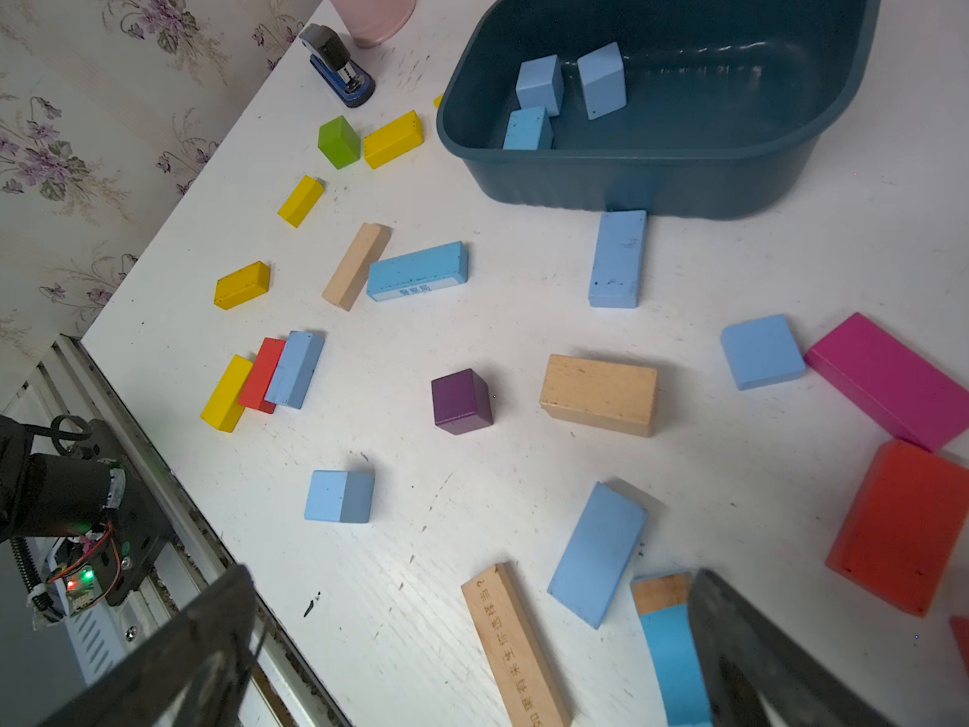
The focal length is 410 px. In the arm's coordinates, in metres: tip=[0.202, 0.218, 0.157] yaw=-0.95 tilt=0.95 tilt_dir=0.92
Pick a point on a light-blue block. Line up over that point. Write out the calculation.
Light-blue block: pixel (606, 532)
Going straight down, the gripper lands at: (576, 576)
Gap right in the image ≈ 0.018 m
Gap up in the image ≈ 0.019 m
Image right, in the arm's axes = (cos(yaw), sin(yaw)) = (cos(-0.95), sin(-0.95)) = (0.582, -0.813)
Image up, in the arm's axes = (-sin(yaw), cos(yaw)) = (0.813, 0.582)
Move = gap right × image right + gap up × image up = 0.018 × (0.582, -0.813) + 0.019 × (0.813, 0.582) = (0.026, -0.004) m
Target = tip + move = (0.202, 0.218) + (0.026, -0.004) = (0.228, 0.214) m
Length of the move = √(0.026² + (-0.004)²) = 0.026 m
Lined up before the move (within 0.02 m)? 0.026 ≥ 0.02, so no
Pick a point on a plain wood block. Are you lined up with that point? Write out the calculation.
Plain wood block: pixel (529, 690)
Going straight down, the gripper lands at: (576, 576)
Gap right in the image ≈ -0.028 m
Gap up in the image ≈ -0.048 m
Image right, in the arm's axes = (cos(yaw), sin(yaw)) = (cos(-0.95), sin(-0.95)) = (0.582, -0.813)
Image up, in the arm's axes = (-sin(yaw), cos(yaw)) = (0.813, 0.582)
Move = gap right × image right + gap up × image up = -0.028 × (0.582, -0.813) + (-0.048) × (0.813, 0.582) = (-0.055, -0.005) m
Target = tip + move = (0.202, 0.218) + (-0.055, -0.005) = (0.147, 0.213) m
Length of the move = √((-0.055)² + (-0.005)²) = 0.055 m
Lined up (within 0.02 m)? 0.055 ≥ 0.02, so no
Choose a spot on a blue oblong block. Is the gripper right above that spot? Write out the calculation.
Blue oblong block: pixel (424, 271)
Going straight down, the gripper lands at: (576, 576)
Gap right in the image ≈ -0.099 m
Gap up in the image ≈ 0.201 m
Image right, in the arm's axes = (cos(yaw), sin(yaw)) = (cos(-0.95), sin(-0.95)) = (0.582, -0.813)
Image up, in the arm's axes = (-sin(yaw), cos(yaw)) = (0.813, 0.582)
Move = gap right × image right + gap up × image up = -0.099 × (0.582, -0.813) + 0.201 × (0.813, 0.582) = (0.106, 0.197) m
Target = tip + move = (0.202, 0.218) + (0.106, 0.197) = (0.308, 0.415) m
Length of the move = √(0.106² + 0.197²) = 0.224 m
Lined up (within 0.02 m)? 0.224 ≥ 0.02, so no
